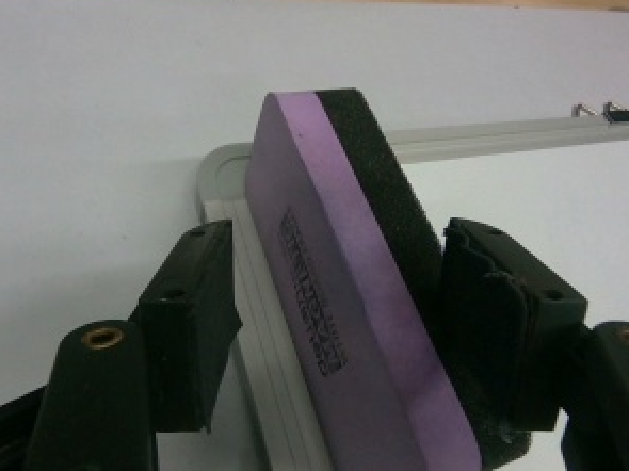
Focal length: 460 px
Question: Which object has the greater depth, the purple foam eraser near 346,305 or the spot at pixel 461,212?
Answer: The spot at pixel 461,212, by depth.

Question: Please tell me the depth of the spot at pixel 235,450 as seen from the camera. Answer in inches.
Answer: About 5.1 inches from the camera.

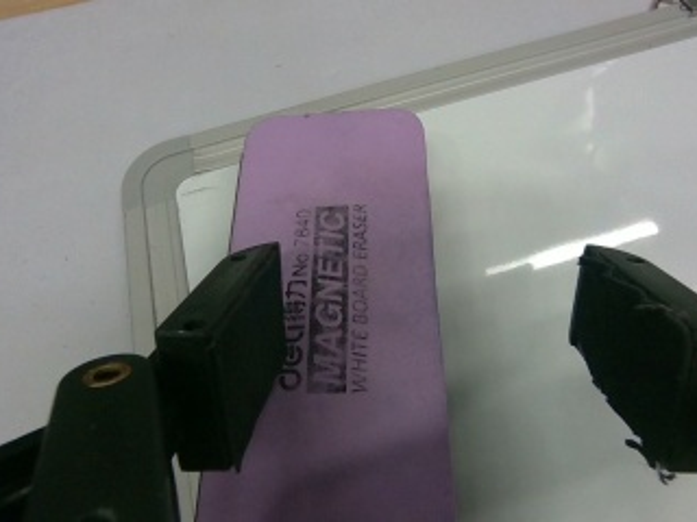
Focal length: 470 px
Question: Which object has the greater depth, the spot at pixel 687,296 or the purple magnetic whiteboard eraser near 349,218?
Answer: The purple magnetic whiteboard eraser near 349,218, by depth.

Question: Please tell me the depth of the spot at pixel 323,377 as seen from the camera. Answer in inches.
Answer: About 3.7 inches from the camera.

